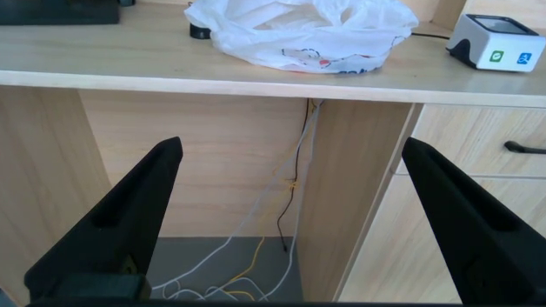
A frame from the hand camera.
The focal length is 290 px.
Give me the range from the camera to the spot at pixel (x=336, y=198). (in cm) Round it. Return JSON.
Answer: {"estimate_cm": 75}
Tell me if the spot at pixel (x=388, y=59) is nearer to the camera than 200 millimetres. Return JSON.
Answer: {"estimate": false}
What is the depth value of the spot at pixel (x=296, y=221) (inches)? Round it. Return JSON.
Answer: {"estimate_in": 49}
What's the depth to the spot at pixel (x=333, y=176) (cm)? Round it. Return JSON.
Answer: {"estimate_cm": 76}
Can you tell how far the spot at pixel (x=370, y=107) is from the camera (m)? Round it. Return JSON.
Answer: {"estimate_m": 0.56}
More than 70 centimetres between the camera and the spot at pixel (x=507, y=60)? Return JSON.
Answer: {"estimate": false}
